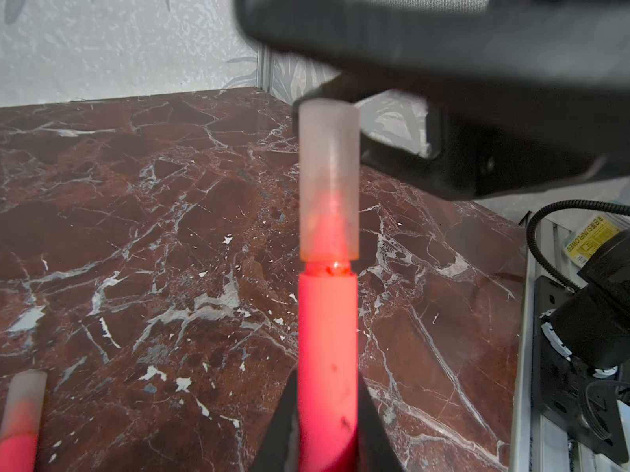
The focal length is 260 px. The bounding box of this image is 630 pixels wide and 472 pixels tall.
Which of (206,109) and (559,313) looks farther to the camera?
(206,109)

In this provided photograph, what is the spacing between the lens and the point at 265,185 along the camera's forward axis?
1.292 feet

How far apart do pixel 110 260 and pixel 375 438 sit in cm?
28.0

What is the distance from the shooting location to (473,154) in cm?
10.4

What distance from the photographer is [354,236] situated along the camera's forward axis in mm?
62

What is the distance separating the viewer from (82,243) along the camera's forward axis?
0.263 meters

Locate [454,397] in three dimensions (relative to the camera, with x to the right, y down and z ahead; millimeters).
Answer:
(121, 129, 222)

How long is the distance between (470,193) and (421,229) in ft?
0.990

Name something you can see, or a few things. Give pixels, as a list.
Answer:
- red-pink pen [328, 348]
- translucent pen cap [328, 180]

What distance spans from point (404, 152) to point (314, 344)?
0.080 metres

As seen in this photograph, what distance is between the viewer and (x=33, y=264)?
23.9cm

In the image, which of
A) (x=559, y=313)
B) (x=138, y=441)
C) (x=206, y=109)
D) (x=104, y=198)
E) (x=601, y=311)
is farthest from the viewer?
(x=206, y=109)

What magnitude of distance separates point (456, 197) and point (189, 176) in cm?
35.6

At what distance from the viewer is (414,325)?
26.6 centimetres

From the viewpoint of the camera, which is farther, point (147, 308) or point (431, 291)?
point (431, 291)

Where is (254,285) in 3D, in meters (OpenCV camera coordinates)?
(-0.058, 0.046, 0.265)

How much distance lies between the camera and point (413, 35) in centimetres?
4.1

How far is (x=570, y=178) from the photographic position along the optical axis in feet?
0.208
